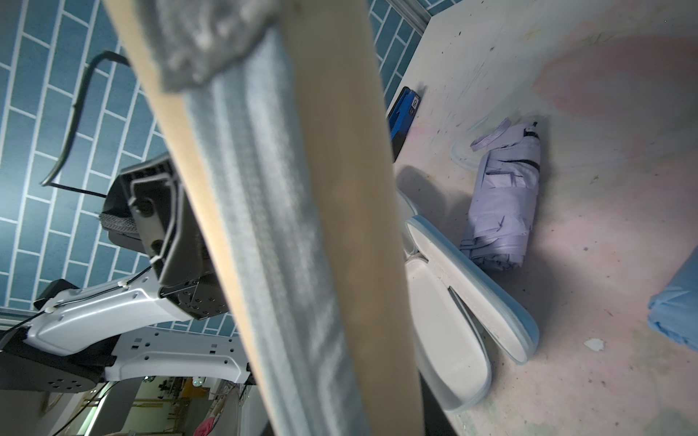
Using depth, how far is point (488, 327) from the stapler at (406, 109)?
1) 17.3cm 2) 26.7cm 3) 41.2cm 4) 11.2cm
3)
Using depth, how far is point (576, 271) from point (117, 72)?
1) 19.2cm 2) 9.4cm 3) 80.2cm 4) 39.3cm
3)
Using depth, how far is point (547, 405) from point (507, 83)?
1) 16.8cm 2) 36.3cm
2)
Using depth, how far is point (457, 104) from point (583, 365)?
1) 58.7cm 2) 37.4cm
2)
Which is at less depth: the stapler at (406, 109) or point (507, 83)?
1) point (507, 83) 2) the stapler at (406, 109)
1)
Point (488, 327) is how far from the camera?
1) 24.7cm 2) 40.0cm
1)
